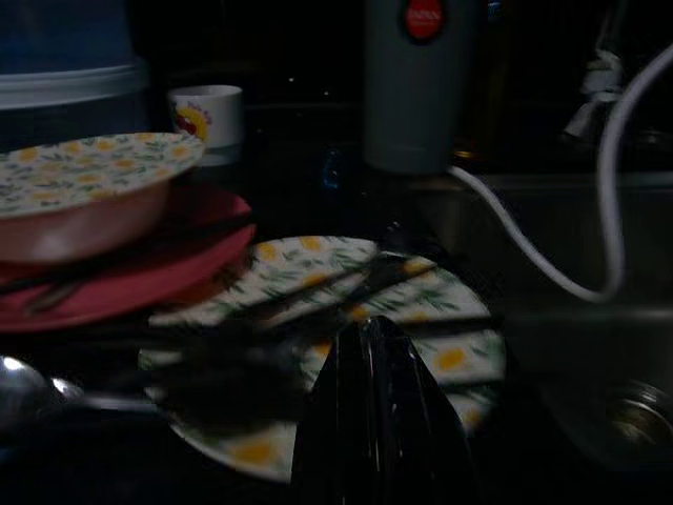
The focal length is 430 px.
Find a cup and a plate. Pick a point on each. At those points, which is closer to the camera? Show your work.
Cup: pixel (206, 113), depth ≈ 46.9 cm
Plate: pixel (288, 263), depth ≈ 31.1 cm
Comparison: 31.1 < 46.9
Closer: plate
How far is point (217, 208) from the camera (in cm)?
36.2
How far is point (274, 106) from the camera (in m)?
0.563
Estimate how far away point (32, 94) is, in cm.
34.8
